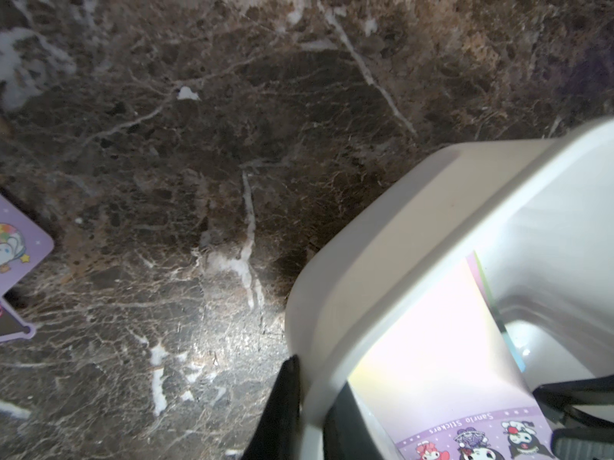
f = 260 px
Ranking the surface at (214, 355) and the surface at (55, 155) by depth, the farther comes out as the surface at (214, 355).
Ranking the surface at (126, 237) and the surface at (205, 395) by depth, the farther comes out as the surface at (205, 395).
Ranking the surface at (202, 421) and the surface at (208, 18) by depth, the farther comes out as the surface at (202, 421).
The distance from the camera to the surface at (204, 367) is 14.3 cm.
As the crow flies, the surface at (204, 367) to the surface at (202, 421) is 3.2 cm.
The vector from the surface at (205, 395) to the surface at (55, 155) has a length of 13.1 cm.
